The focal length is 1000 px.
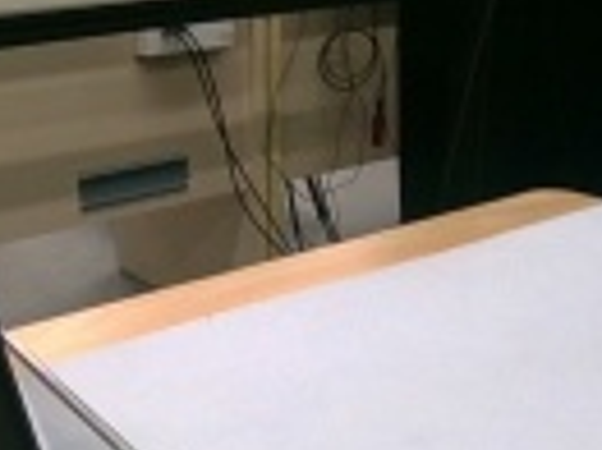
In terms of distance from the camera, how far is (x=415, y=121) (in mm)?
1715

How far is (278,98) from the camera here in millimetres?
1861

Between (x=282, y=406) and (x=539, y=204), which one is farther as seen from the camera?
(x=539, y=204)

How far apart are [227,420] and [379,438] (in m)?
0.064

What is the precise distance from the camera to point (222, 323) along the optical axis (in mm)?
522

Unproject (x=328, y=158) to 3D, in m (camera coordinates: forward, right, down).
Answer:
(1.981, 0.045, -0.127)

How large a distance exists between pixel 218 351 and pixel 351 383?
0.238 feet

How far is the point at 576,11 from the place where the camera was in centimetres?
168.5

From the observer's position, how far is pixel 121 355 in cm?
48.4

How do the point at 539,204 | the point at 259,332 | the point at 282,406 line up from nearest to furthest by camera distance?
the point at 282,406 → the point at 259,332 → the point at 539,204

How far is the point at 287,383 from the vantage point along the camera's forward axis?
1.503ft

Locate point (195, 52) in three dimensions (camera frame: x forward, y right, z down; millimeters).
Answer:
(1716, -186, -293)

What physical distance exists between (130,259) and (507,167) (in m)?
0.979

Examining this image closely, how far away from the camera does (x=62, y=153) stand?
1.612 meters

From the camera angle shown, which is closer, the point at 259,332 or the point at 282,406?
the point at 282,406

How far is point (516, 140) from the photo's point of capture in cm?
170.5

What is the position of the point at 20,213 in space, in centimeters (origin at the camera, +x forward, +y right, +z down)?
(159.3, -46.1, -2.0)

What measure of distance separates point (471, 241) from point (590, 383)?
25.9cm

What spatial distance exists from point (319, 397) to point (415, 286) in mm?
147

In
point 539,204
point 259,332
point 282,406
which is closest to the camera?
point 282,406

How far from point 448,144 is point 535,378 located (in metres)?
1.258

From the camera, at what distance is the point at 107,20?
123.6 centimetres
